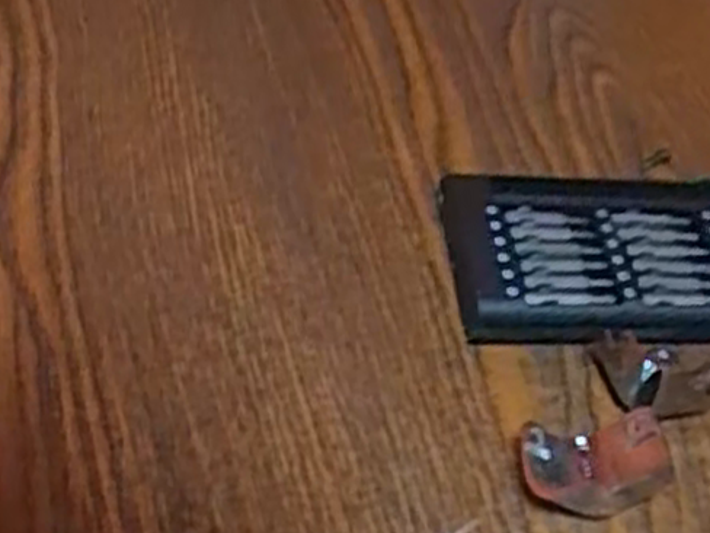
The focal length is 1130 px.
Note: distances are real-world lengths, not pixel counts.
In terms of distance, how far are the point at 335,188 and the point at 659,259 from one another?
3.98 inches

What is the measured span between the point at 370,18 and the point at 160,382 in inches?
6.37

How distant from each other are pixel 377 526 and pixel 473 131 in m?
0.15

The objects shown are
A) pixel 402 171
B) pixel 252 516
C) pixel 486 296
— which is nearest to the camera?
pixel 252 516

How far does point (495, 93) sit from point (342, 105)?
0.05m

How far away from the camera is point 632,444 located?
11.14 inches

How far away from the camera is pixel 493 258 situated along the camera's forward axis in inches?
12.52

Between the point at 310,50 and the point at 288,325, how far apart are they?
0.422 feet

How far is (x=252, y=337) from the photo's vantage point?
0.31 meters

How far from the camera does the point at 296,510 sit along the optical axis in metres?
0.28

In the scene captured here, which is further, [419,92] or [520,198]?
[419,92]

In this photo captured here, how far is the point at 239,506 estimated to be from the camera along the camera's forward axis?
279mm

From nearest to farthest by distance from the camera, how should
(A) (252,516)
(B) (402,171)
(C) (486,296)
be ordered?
(A) (252,516)
(C) (486,296)
(B) (402,171)

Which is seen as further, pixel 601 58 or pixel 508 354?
pixel 601 58

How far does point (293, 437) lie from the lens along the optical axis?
0.29 m

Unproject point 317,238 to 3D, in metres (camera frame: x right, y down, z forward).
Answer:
(-0.011, -0.008, 0.338)

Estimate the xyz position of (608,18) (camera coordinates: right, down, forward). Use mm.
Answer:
(95, -93, 423)

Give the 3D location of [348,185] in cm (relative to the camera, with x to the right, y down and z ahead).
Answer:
(-0.2, -2.5, 35.5)

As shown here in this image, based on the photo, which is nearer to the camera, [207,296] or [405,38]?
[207,296]

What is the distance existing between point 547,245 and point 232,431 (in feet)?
0.34

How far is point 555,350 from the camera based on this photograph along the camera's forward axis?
317 millimetres

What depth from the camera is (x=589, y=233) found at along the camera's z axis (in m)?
0.33

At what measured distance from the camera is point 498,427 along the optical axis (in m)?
0.30
